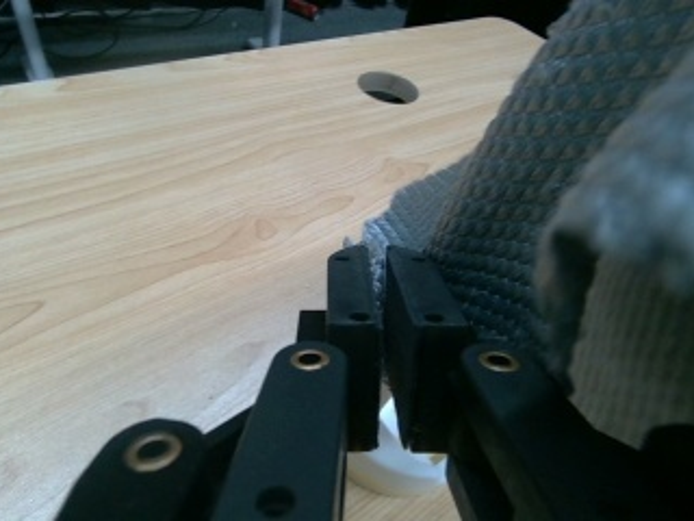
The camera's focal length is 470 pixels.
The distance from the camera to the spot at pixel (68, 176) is 241 millimeters.
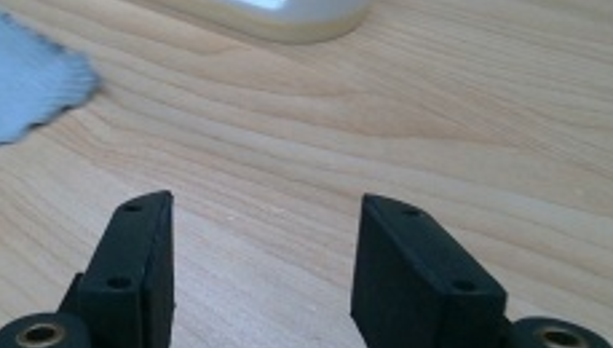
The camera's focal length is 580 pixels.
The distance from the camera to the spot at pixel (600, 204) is 195 millimeters.
